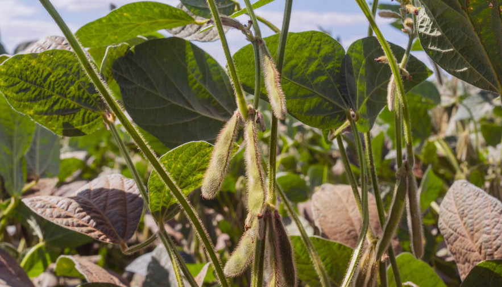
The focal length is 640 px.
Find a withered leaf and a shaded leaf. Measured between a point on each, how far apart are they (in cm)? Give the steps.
Withered leaf: pixel (95, 208), depth ~ 38.3 cm
Shaded leaf: pixel (174, 90), depth ~ 39.5 cm
Difference across the image ~ 8.5 cm
Depth difference = 39.5 - 38.3 = 1.2 cm
Distance = sqrt(difference across the image**2 + depth difference**2) = sqrt(8.5**2 + 1.2**2) = 8.6 cm
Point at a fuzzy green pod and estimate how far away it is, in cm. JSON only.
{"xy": [254, 170], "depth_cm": 27.1}
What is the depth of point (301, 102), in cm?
36.3
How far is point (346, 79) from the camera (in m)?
0.36
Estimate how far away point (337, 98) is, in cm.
36.7
